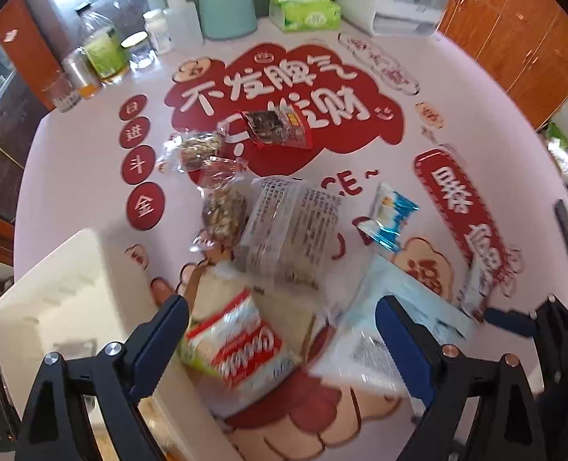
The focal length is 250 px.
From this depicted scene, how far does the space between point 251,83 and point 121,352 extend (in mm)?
376

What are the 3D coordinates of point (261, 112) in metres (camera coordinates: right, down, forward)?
(-0.028, -0.148, 0.285)

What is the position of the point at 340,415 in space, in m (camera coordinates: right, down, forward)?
(0.058, 0.186, 0.194)

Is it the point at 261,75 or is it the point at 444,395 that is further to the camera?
the point at 261,75

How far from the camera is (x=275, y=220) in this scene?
0.21 meters

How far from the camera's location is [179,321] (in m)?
0.10

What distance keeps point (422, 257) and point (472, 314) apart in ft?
0.33

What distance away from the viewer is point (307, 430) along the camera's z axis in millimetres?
189

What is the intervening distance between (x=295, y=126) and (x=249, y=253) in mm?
170

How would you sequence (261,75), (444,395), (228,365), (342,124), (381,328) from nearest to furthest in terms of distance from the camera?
(444,395) < (381,328) < (228,365) < (342,124) < (261,75)

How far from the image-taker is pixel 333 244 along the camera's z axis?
0.828 ft

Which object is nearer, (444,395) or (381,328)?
(444,395)

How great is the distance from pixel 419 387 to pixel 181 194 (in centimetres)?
27.8

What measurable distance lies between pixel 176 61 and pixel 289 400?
55.4 cm

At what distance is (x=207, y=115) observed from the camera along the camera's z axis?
0.31 meters

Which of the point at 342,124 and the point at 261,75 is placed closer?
the point at 342,124

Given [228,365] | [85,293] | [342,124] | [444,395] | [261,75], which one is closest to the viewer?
[444,395]

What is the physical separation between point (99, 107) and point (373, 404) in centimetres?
61.1

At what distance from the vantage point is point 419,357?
6.8 cm

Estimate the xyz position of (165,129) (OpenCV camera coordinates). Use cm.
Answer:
(-16.5, -14.1, 29.9)

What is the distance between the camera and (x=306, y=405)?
19.9 cm

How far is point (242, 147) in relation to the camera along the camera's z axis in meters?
0.29

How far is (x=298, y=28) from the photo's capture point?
1.250 feet
